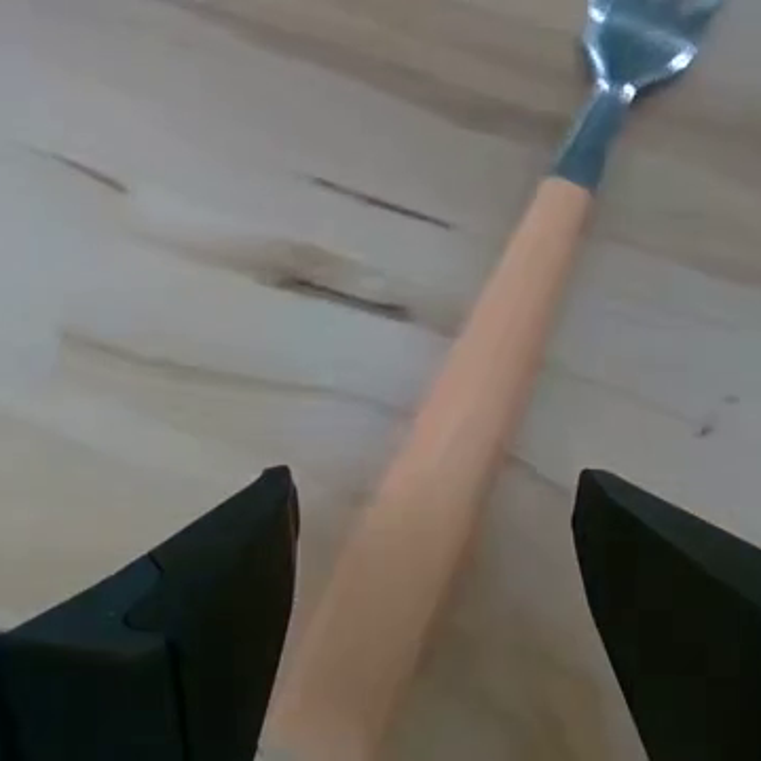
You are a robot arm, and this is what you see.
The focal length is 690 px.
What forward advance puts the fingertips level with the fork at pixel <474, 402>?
0.021 meters
